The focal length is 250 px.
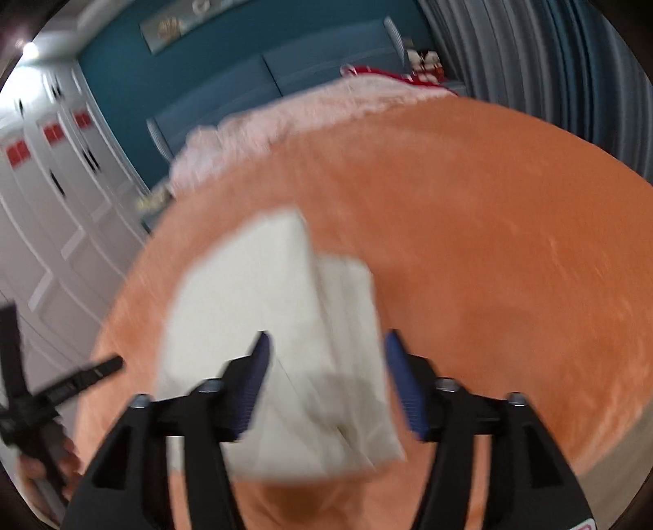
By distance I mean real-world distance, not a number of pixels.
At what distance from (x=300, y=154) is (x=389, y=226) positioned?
26.70 inches

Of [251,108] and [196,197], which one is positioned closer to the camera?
[196,197]

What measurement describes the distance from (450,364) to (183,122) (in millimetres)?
1980

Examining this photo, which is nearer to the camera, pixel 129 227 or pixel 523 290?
pixel 523 290

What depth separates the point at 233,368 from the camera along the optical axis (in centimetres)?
9.1

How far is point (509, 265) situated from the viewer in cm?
26.7

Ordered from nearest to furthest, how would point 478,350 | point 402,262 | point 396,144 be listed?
point 478,350 → point 402,262 → point 396,144

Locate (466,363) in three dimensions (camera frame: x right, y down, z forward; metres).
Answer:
(0.140, 0.091, 0.216)

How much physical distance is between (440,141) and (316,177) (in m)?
0.38

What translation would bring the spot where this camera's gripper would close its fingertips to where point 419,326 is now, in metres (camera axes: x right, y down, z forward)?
(0.103, 0.023, 0.139)

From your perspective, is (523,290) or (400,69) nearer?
(523,290)

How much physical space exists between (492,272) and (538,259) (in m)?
0.08

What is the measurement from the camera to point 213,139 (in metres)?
1.23

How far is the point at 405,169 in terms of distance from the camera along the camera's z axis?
53.7cm

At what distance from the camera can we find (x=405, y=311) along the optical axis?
0.29m

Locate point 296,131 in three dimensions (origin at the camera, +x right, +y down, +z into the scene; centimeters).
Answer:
(-16.5, -73.8, 116.5)

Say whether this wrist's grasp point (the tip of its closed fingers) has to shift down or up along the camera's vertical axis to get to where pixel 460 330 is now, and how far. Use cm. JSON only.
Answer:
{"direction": "down", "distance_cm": 2.6}

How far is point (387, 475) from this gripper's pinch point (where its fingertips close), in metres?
0.16

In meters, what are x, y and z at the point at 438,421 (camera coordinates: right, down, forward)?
(0.034, 0.046, 0.063)

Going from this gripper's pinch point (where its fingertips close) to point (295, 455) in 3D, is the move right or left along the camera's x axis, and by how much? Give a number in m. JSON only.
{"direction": "left", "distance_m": 0.028}

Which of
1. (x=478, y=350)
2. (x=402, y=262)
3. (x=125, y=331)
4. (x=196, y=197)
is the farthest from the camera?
(x=196, y=197)

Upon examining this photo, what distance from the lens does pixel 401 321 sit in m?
0.28

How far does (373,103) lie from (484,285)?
4.050 feet

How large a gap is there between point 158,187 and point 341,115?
1.46m

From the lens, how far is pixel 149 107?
125.2cm

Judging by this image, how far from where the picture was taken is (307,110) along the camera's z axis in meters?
1.15

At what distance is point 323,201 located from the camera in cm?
55.7
